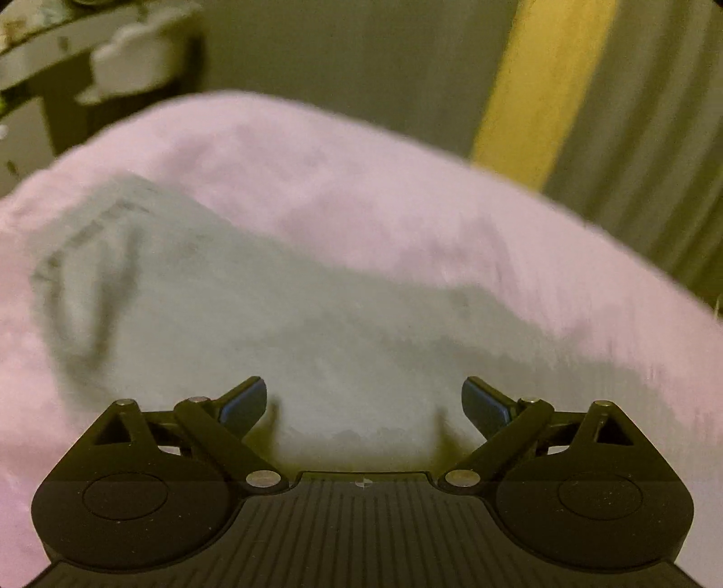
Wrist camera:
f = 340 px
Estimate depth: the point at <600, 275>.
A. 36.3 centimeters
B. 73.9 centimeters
A. 36.3 centimeters
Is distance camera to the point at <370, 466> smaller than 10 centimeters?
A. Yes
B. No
B. No
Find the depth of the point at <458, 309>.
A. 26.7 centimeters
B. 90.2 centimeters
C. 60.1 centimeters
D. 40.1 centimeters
A. 26.7 centimeters
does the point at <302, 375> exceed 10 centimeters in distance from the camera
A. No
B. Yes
B. Yes
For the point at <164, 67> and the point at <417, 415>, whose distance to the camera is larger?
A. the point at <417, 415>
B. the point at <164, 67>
B. the point at <164, 67>
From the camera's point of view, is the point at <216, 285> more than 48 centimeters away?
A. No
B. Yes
A. No
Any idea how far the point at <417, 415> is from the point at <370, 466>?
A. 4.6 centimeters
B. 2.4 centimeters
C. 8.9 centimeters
A. 4.6 centimeters
